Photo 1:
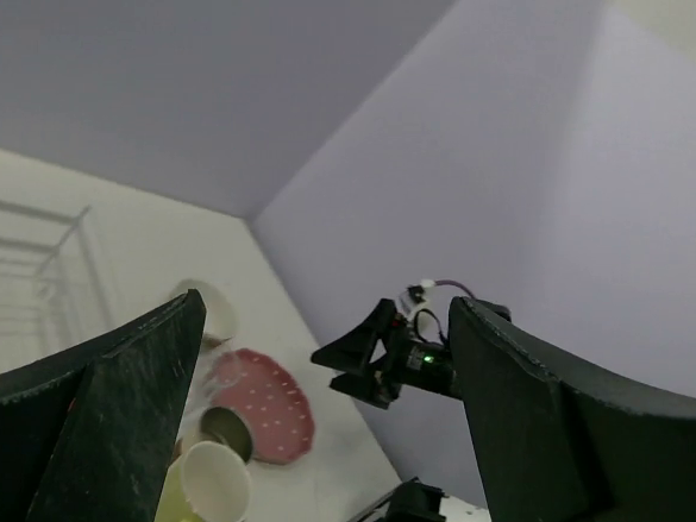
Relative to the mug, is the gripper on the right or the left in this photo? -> right
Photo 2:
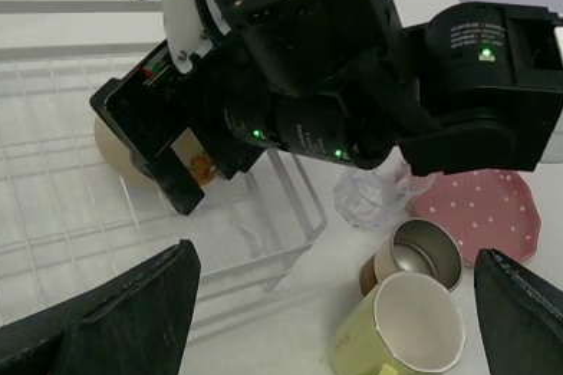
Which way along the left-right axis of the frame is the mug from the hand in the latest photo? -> right
